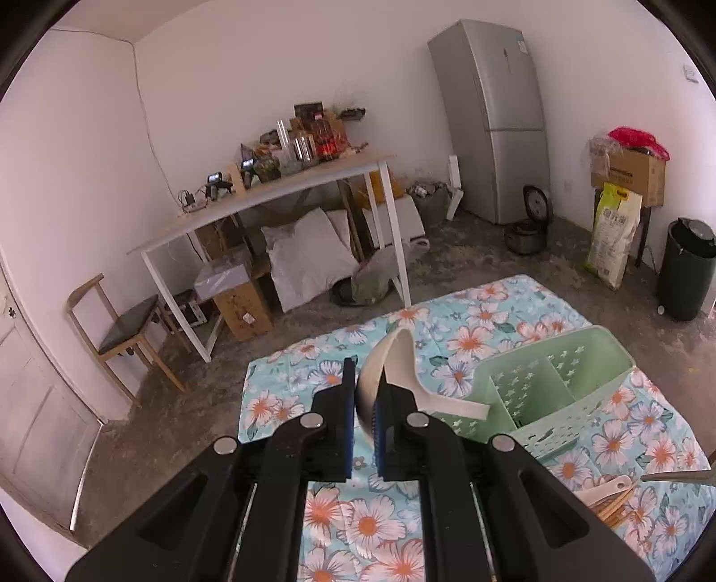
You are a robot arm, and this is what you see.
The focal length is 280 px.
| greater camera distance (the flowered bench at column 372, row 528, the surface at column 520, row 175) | The surface at column 520, row 175. |
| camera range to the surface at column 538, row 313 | 0.4 m. |
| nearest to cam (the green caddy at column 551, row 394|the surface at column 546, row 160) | The green caddy at column 551, row 394. |
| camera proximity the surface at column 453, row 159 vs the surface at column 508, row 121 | The surface at column 508, row 121. |
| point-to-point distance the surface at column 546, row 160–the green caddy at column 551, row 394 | 2.2 m. |
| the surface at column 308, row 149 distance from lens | 1.2 m. |
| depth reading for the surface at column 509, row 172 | 1.6 m. |
